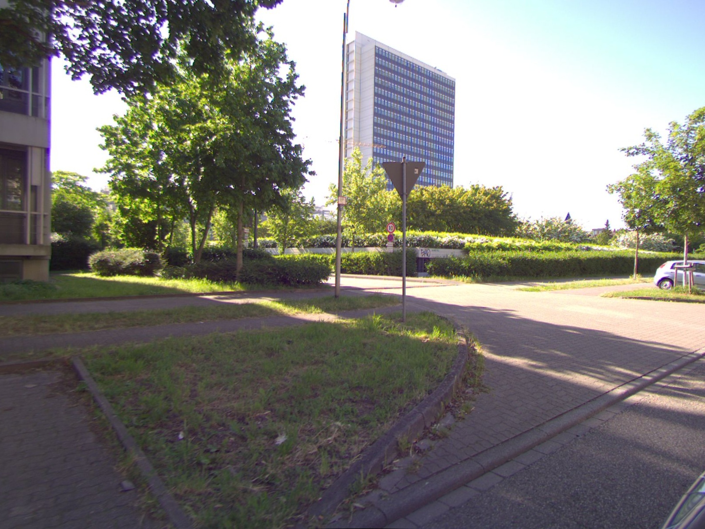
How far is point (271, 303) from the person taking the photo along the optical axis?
988cm

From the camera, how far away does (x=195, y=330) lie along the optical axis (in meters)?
7.14

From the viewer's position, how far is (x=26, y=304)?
9285 millimetres

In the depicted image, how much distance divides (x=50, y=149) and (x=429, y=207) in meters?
30.9

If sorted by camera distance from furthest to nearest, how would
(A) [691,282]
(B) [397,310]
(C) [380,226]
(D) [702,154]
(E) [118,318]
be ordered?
(C) [380,226] > (A) [691,282] > (D) [702,154] > (B) [397,310] > (E) [118,318]

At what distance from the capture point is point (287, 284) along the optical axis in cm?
1410

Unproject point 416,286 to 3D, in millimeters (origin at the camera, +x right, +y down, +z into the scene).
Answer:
(2520, 837, 17057)

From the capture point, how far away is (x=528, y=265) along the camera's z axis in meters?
24.1

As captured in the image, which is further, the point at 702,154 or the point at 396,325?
the point at 702,154

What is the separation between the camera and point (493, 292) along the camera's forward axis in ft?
51.2

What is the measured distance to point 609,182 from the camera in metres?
17.8

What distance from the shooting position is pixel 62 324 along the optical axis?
6.99 meters

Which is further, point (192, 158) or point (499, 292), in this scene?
point (499, 292)

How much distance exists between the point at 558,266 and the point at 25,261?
26056 mm

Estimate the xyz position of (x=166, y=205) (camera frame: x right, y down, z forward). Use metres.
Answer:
(-8.57, -2.64, 20.37)

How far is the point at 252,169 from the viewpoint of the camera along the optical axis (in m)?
13.2

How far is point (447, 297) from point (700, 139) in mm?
12234

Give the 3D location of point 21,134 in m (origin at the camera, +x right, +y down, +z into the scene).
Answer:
(-9.97, -3.76, 13.39)

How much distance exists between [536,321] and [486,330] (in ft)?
7.22

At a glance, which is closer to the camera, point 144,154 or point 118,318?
point 118,318

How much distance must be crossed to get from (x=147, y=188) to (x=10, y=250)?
23.8 feet

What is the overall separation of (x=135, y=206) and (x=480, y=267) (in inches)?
663

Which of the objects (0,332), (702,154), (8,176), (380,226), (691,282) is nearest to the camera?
(0,332)
